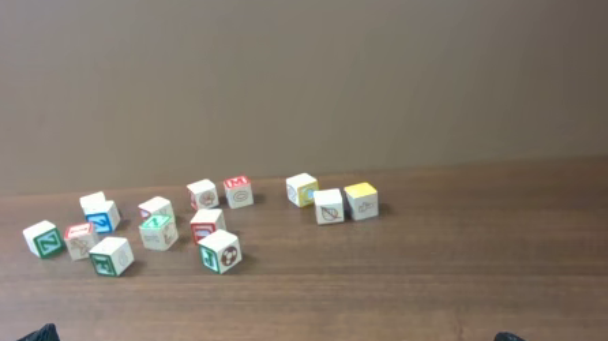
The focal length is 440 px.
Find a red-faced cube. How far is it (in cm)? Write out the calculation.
Location: (206, 221)
Edges: (191, 230), (222, 214)
Span in pixels = √((222 − 191)² + (230 − 214)²) = 35 px
Physical span ≈ 3.9 cm
Depth = focal length × physical span ÷ span in pixels = 440 × 3.9 ÷ 35 = 49.0 cm
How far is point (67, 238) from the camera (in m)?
0.501
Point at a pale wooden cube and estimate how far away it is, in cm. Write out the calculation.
Location: (218, 246)
Edges: (203, 263), (237, 239)
Span in pixels = √((237 − 203)² + (263 − 239)²) = 42 px
Physical span ≈ 4.4 cm
Depth = focal length × physical span ÷ span in pixels = 440 × 4.4 ÷ 42 = 46.1 cm
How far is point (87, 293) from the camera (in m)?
0.445
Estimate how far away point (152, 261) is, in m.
0.486
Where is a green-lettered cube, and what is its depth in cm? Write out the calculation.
Location: (42, 238)
Edges: (35, 223), (51, 255)
Span in pixels = √((51 − 35)² + (255 − 223)²) = 36 px
Physical span ≈ 4.3 cm
Depth = focal length × physical span ÷ span in pixels = 440 × 4.3 ÷ 36 = 52.6 cm
